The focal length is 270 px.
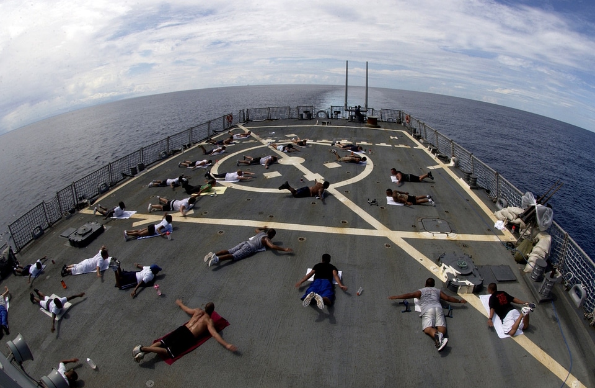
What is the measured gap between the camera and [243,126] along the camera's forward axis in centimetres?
3247

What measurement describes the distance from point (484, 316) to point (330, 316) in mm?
4033

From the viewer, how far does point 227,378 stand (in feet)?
19.0

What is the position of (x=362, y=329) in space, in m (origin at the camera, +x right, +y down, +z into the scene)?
(1.63, 3.40, 6.90)

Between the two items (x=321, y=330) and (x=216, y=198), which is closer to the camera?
(x=321, y=330)

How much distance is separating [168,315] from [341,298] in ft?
15.7

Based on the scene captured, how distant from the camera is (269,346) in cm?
650

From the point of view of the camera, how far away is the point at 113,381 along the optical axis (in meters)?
5.82

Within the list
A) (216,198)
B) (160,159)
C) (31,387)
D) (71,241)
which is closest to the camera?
(31,387)

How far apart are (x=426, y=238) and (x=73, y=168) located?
5438 cm

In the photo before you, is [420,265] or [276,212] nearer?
[420,265]

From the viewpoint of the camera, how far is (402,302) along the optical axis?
25.3 feet

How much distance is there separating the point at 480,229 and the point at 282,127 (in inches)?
936

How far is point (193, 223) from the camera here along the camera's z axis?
40.1 ft

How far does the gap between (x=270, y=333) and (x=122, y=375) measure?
3281 millimetres

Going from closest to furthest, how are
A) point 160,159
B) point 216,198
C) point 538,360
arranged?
1. point 538,360
2. point 216,198
3. point 160,159

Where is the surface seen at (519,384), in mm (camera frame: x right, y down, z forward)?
(4517, 3879, 5590)

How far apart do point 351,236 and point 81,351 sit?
8664 mm

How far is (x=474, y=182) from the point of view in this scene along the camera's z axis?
14.7 meters

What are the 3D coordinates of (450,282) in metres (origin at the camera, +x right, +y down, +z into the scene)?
(4.48, 2.59, 8.01)

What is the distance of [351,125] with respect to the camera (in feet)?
103

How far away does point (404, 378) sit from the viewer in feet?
18.9

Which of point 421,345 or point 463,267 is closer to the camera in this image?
point 421,345
